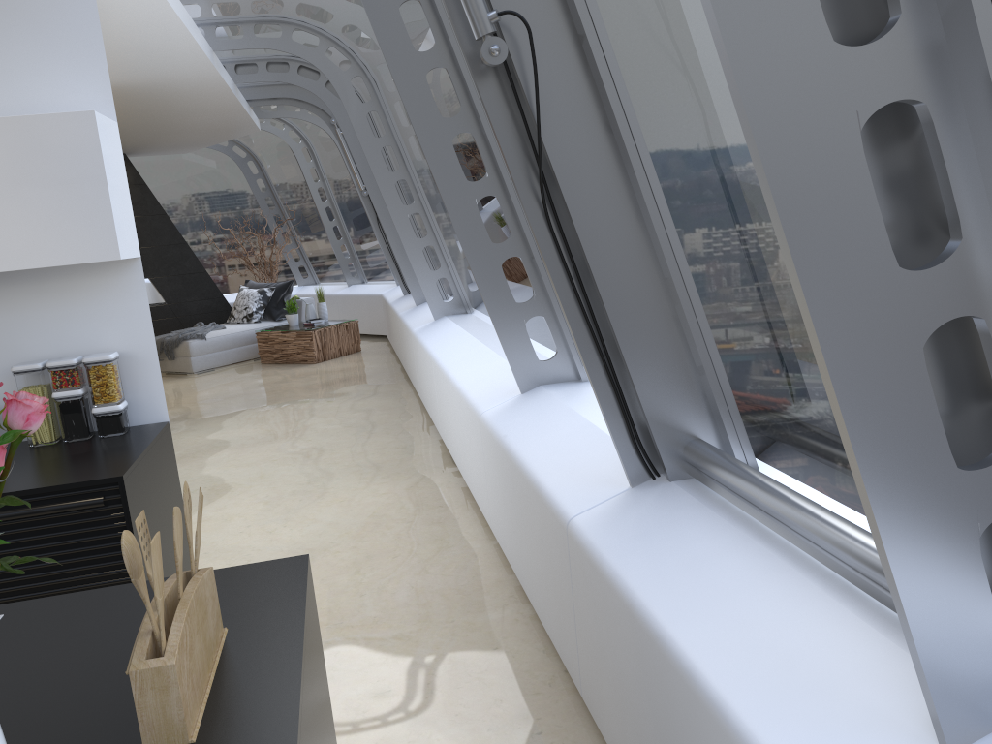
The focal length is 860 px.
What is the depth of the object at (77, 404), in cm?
330.3
